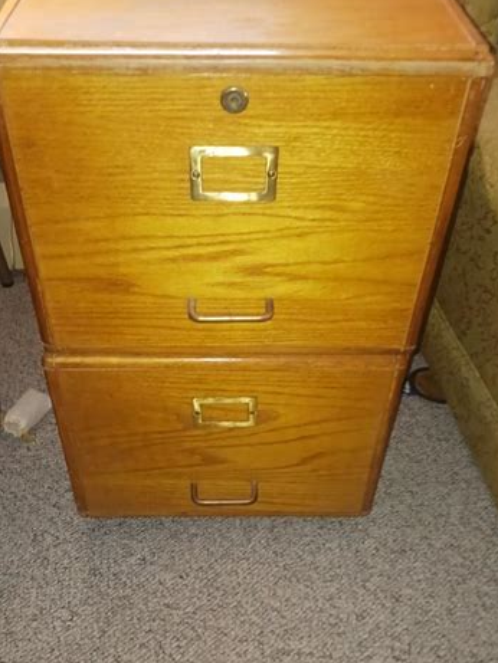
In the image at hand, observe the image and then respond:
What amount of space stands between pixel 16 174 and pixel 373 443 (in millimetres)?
505

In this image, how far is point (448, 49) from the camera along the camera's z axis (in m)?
0.57

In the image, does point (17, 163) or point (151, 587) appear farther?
point (151, 587)

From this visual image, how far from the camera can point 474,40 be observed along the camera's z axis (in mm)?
582

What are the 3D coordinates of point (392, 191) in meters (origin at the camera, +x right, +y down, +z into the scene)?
(0.13, -0.12, 0.65)

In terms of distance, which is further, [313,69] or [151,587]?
[151,587]

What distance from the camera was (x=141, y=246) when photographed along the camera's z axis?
26.4 inches

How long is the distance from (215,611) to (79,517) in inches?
9.4

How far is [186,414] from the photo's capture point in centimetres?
82

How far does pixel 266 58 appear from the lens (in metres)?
0.56

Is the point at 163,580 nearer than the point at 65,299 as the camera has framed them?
No

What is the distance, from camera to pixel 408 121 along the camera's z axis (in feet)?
1.97

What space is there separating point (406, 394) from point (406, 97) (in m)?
0.69

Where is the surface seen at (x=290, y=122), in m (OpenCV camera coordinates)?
(0.03, -0.17, 0.59)

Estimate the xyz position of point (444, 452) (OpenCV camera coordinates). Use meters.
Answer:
(0.30, 0.19, 1.11)

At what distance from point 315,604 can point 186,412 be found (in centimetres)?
32

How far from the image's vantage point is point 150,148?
61cm

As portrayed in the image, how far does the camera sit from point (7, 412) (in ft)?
3.69

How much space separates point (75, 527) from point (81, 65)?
65 cm

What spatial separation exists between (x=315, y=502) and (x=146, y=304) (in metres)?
0.39

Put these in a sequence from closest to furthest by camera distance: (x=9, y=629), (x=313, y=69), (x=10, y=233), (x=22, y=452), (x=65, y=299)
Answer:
(x=313, y=69)
(x=65, y=299)
(x=9, y=629)
(x=22, y=452)
(x=10, y=233)

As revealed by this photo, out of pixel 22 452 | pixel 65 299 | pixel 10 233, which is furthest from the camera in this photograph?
pixel 10 233

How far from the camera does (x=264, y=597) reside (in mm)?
920
